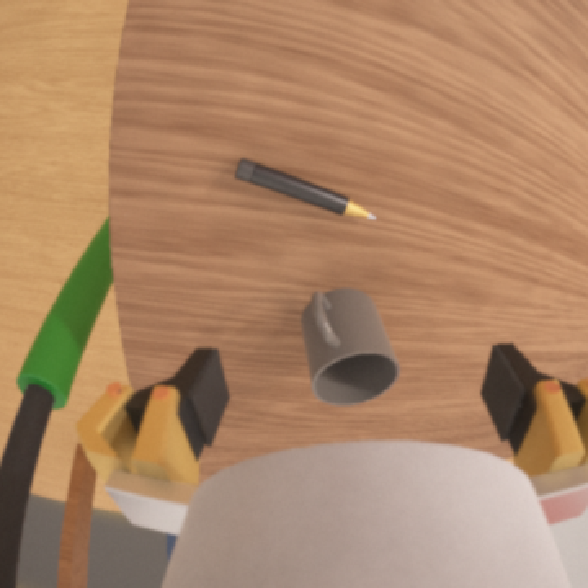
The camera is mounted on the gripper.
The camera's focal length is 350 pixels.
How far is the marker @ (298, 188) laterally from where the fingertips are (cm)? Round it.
Left 4 centimetres.

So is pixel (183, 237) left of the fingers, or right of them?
Left.

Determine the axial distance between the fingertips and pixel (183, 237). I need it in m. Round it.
0.21 metres.

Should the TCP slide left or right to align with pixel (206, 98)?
Left.

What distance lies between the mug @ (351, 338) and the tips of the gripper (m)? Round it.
0.22 metres.

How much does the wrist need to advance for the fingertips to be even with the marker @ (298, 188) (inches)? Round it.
8 inches.

